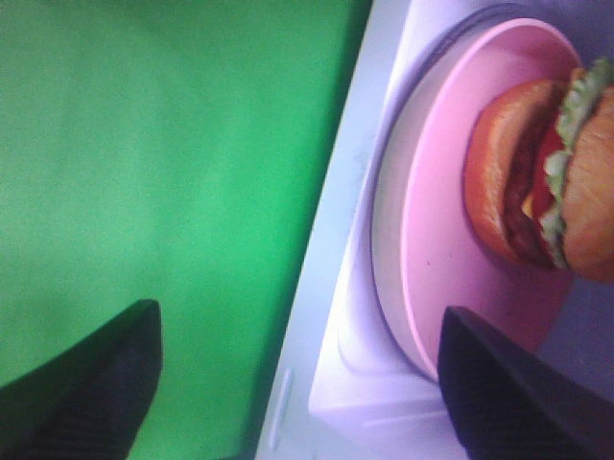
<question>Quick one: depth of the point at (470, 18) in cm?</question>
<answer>The camera is 25.6 centimetres from the point at (470, 18).</answer>
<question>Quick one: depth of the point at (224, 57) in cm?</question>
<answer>About 22.4 centimetres.</answer>
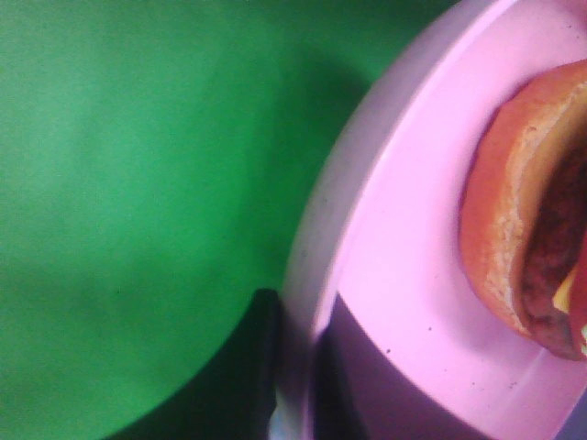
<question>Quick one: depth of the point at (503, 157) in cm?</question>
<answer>The camera is 14.2 centimetres from the point at (503, 157).</answer>
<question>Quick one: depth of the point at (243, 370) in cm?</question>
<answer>About 7.8 centimetres.</answer>
